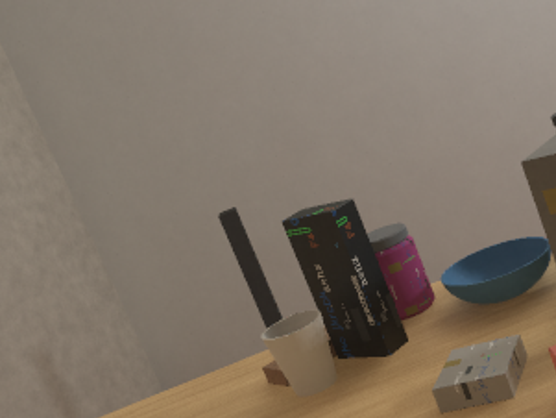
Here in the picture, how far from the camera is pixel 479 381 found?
885 millimetres

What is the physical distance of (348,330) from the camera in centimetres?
114.6

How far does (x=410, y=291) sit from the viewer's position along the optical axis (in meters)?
1.207

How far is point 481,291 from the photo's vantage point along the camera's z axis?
3.632 ft

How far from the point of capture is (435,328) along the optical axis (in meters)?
1.146

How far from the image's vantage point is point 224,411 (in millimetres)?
1164

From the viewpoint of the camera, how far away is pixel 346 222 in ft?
3.604

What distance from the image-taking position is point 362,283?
110.2 cm
